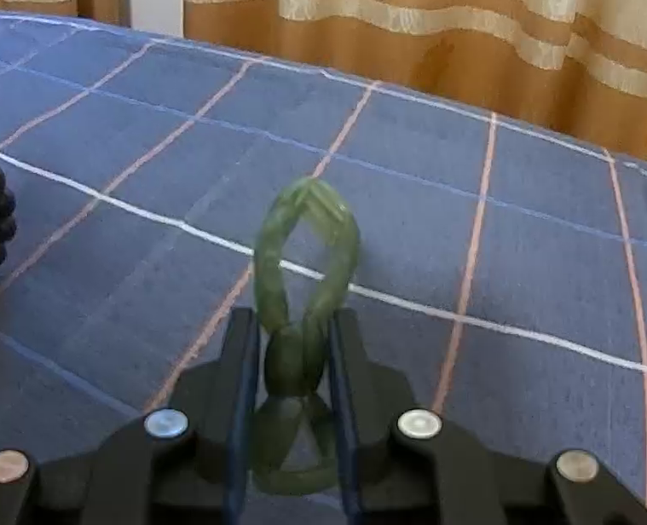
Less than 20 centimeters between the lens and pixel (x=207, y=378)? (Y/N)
Y

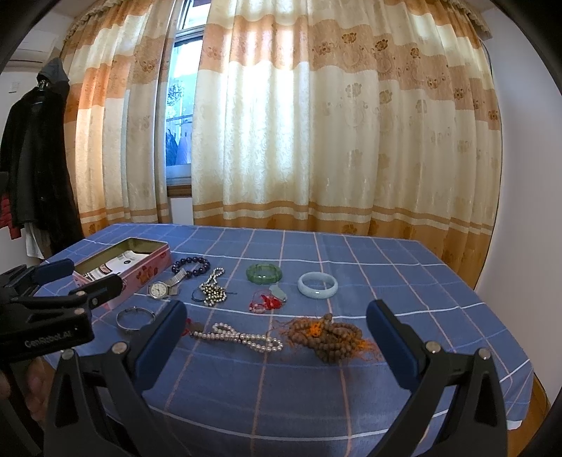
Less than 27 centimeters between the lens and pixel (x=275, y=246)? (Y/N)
N

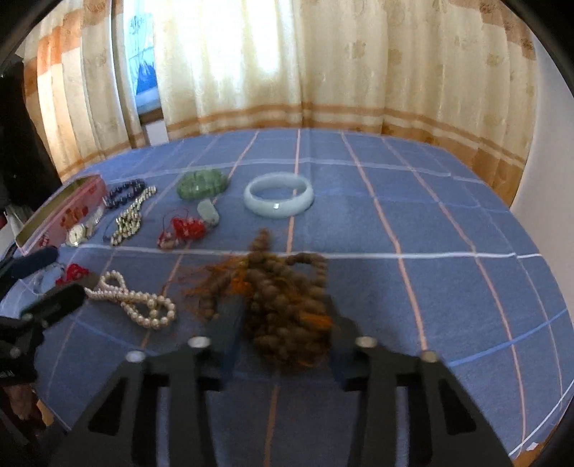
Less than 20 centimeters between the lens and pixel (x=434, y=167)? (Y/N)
N

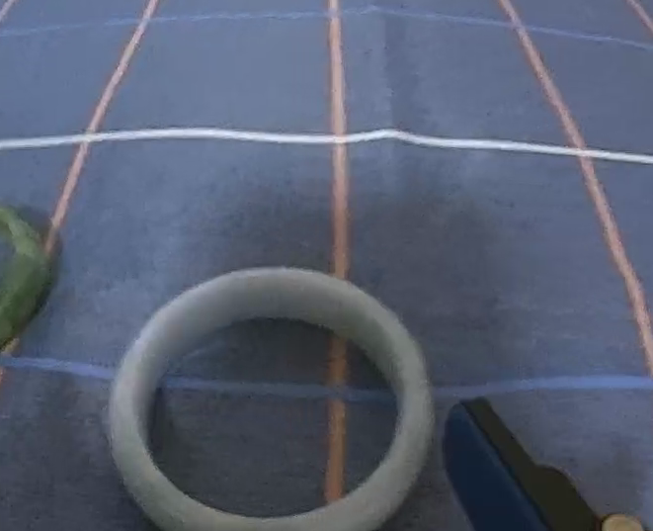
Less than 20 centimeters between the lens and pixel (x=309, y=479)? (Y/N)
Y

